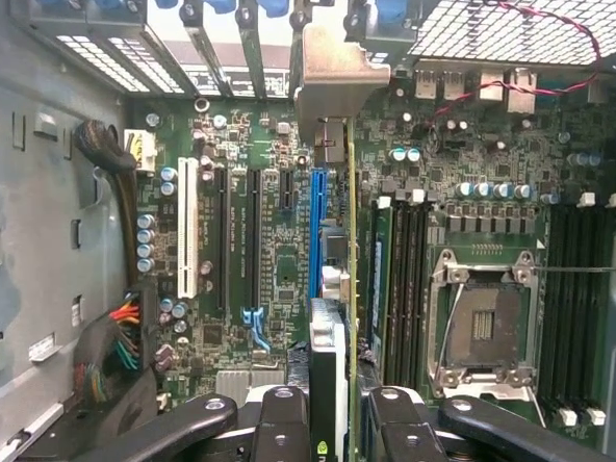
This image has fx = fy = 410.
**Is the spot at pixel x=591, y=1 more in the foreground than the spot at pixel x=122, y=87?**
yes

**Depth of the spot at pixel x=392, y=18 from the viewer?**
150 mm

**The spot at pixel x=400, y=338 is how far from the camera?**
271 mm

